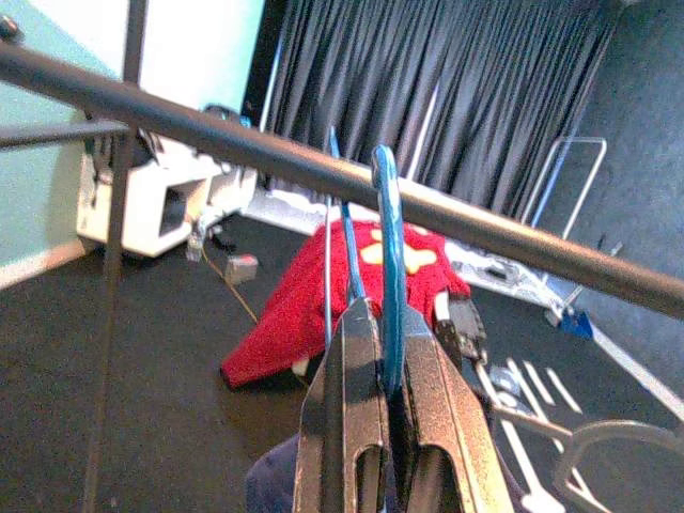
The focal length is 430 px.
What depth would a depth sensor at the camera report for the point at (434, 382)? 0.075 metres
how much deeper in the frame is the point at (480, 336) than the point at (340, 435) 1.120 metres
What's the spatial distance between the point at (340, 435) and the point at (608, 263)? 0.153 metres
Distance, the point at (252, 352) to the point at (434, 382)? 1.286 metres
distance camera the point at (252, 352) 1.298 metres
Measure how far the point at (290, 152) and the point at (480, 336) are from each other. 1.129 metres
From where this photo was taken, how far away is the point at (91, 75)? 0.167 metres
